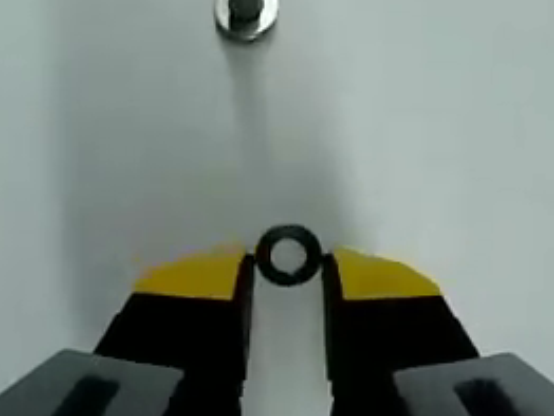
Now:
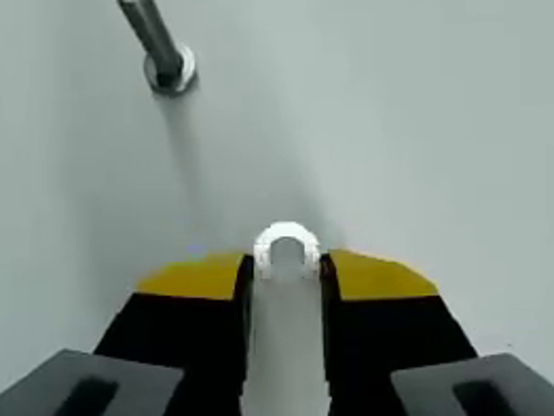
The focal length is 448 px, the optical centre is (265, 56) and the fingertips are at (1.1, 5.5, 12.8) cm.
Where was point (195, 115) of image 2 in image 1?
[266, 71]
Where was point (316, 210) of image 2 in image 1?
[346, 201]
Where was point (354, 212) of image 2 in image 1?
[386, 205]
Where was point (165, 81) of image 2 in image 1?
[238, 25]
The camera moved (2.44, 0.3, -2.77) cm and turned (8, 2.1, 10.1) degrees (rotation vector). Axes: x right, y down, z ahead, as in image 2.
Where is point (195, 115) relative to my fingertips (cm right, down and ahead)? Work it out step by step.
Match in image 1: (266, 71)
Lens distortion: small
Without the rotation = (266, 71) rotated by (-8, -2.1, -10.1) degrees = (258, 135)
Parallax in x = 258 - 195 = 63 px
Pixels from centre = 258 - 265 = -7 px
Depth = (focal length · move right - pixels from centre · move ahead) / parallax = (448 · 2.44 - (-7) · (-2.77)) / 63 = (1093.12 - 19.39) / 63 = 1073.73 / 63 = 17.0 cm
Right of the camera = (x - centre x) · depth / focal length = (195 - 265) · 17.0 / 448 = -2.7 cm
Down from the camera = (y - centre y) · depth / focal length = (115 - 56) · 17.0 / 448 = 2.2 cm
From the fingertips = (right, down, depth) - fingertips = (-2.7, 2.2, 17.0) - (1.1, 5.5, 12.8) = (-3.8, -3.3, 4.2) cm
Between the fingers? no
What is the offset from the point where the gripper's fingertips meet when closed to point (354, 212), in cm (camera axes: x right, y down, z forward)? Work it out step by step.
Match in image 1: (386, 205)
Lens distortion: too large to triangulate
Depth by eye ≈ 15.8 cm
Right of the camera ≈ 3.3 cm
Down from the camera ≈ 5.8 cm
From the fingertips = (right, down, depth) - fingertips = (3.3, 5.8, 15.8) - (1.1, 5.5, 12.8) = (2.2, 0.3, 3.0) cm
Between the fingers? no
